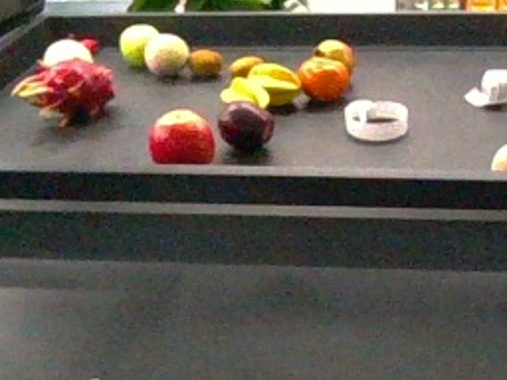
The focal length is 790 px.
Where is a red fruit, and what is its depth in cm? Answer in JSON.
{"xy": [181, 135], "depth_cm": 110.5}
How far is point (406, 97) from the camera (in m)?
1.353
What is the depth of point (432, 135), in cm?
122.5
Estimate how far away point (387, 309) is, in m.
0.850
